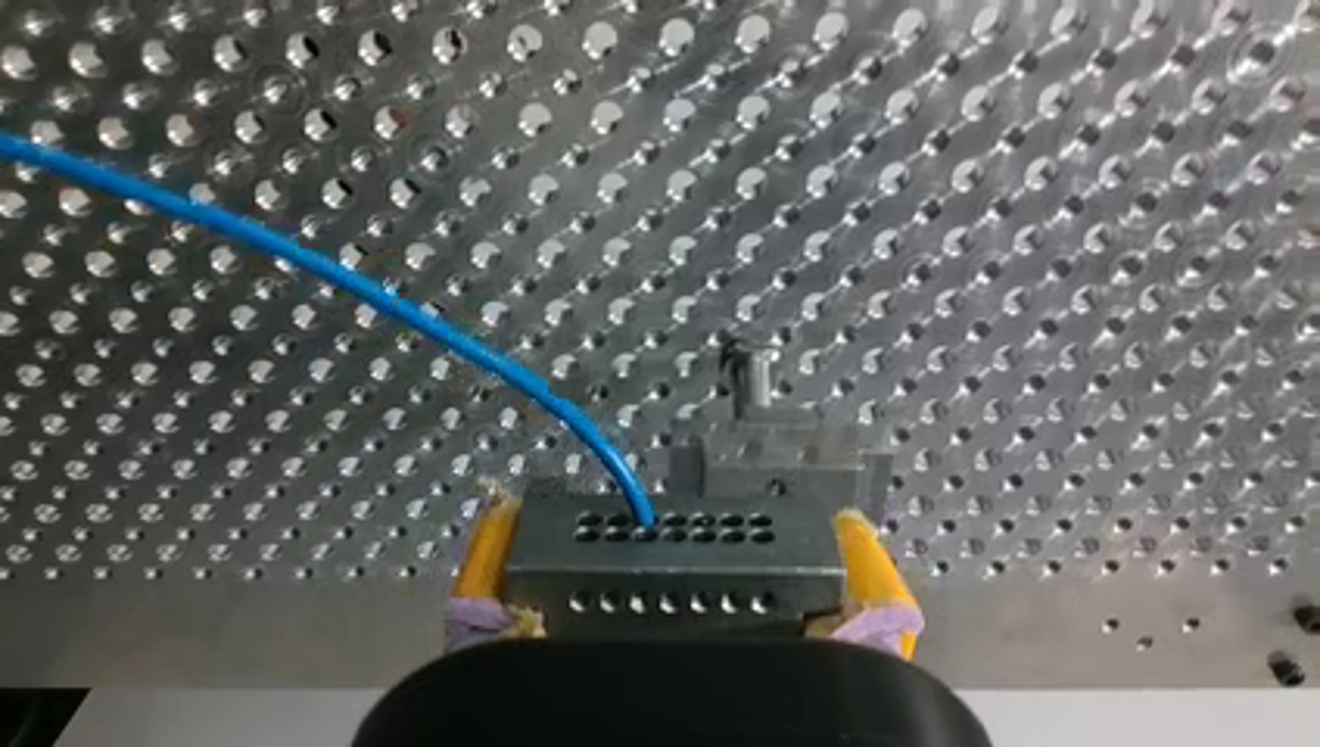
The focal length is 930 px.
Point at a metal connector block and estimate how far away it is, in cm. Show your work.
Pixel: (736, 568)
Opposite edges: (511, 553), (842, 581)
Span in pixels = sqrt((842 - 511)**2 + (581 - 553)**2) = 332 px
True span ~ 4.0 cm
Depth = focal length * true span / span in pixels = 930 * 4.0 / 332 = 11.2 cm
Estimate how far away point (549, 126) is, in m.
0.262
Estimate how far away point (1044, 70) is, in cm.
24.8
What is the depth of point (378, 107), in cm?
26.1
